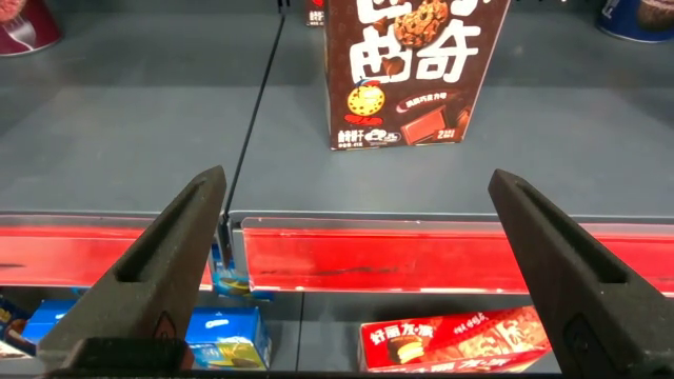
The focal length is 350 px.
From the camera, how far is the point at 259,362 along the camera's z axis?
465 mm

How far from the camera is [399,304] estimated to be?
1.838 ft

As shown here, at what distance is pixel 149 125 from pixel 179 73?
75 mm

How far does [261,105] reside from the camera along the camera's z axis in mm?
271

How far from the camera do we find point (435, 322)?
0.448 metres

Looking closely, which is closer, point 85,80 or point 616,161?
point 616,161

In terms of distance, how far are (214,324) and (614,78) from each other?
49.4 centimetres

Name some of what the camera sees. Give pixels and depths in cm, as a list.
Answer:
- brown cookie box (416, 67): 19.6 cm
- red rail (369, 258): 19.8 cm

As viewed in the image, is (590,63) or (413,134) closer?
(413,134)

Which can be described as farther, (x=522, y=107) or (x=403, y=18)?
(x=522, y=107)

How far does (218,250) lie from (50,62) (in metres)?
0.282

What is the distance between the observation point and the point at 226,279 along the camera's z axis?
0.683 ft

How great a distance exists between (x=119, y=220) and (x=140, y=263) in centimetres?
14.7

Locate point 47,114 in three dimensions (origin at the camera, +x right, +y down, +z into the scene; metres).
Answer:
(-0.226, -0.058, 0.270)

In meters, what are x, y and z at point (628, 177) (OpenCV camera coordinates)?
(0.186, -0.007, 0.217)

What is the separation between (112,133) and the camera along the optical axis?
0.253m

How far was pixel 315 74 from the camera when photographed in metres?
0.301

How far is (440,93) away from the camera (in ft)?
0.685
